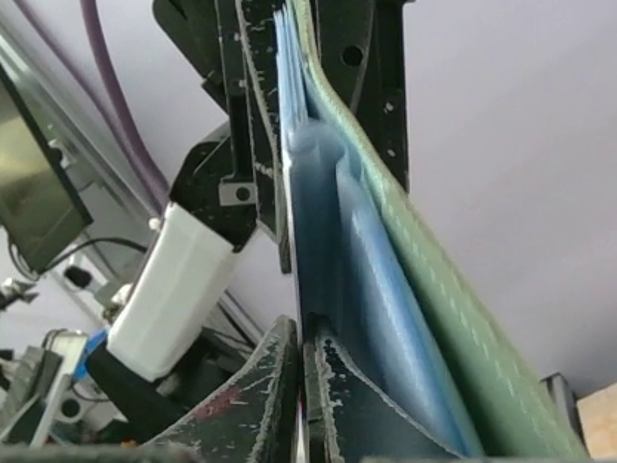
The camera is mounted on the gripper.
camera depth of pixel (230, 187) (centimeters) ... 27.2
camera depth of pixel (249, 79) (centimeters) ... 24.2
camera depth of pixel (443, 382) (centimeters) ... 9.8
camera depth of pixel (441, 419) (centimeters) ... 9.3
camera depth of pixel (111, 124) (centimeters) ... 77.5
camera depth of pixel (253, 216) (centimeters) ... 39.3
